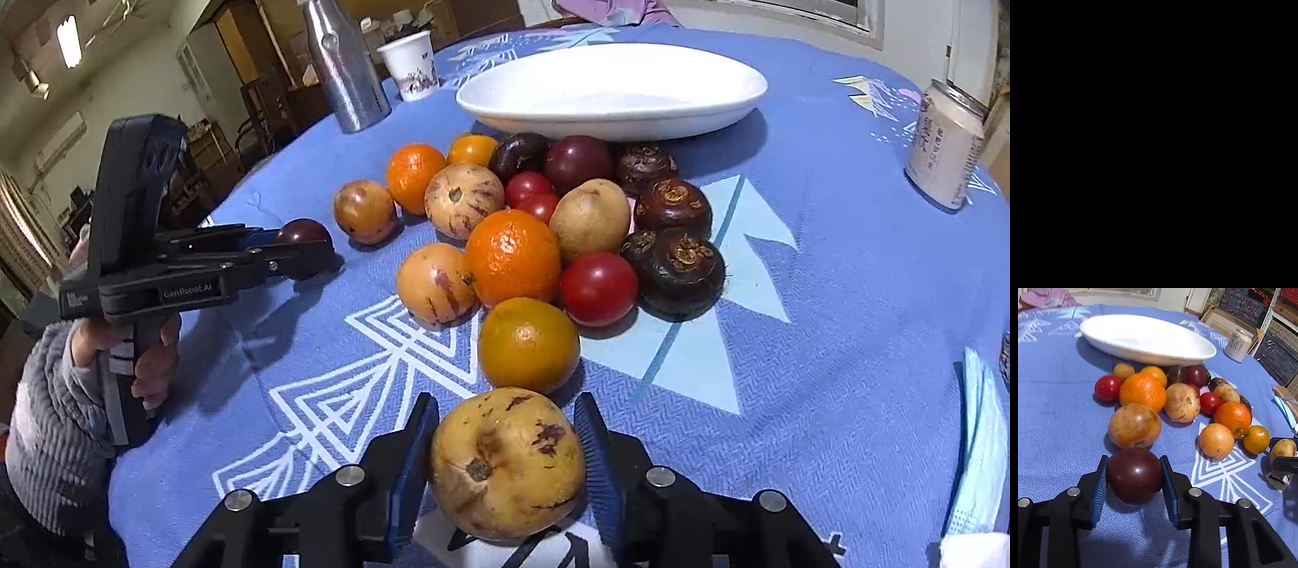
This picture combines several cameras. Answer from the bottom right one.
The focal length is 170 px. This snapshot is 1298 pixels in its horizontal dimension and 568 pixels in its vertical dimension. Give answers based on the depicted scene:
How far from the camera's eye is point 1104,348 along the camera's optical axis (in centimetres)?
21.9

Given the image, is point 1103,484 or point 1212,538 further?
point 1103,484

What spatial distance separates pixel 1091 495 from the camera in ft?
0.25

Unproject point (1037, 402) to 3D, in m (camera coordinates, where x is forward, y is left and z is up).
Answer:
(0.150, 0.133, 0.027)

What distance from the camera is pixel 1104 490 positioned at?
9.6 cm

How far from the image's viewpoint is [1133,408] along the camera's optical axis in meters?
0.13

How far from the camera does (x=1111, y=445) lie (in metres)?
0.15

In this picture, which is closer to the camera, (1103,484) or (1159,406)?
(1103,484)

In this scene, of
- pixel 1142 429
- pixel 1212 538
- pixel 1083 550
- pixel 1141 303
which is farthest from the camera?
pixel 1141 303

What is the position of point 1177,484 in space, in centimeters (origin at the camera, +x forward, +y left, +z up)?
(9.0, -1.2, -3.2)

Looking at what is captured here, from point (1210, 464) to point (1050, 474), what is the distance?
0.502ft

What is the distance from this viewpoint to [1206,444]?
165mm

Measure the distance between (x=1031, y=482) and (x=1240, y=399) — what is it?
0.914 feet

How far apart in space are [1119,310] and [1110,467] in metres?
0.56

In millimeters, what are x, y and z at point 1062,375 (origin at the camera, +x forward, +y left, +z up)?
(189, 124, 70)

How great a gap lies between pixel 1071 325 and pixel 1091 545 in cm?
42.2

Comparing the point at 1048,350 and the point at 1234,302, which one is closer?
the point at 1048,350

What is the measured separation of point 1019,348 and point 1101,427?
0.811 ft

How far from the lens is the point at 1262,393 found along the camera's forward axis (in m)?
0.34

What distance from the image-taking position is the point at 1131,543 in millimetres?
100

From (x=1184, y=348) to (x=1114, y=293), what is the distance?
1.22 m

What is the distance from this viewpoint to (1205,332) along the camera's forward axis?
0.54 meters

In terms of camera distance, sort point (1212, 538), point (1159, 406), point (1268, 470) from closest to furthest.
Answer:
point (1212, 538) → point (1159, 406) → point (1268, 470)
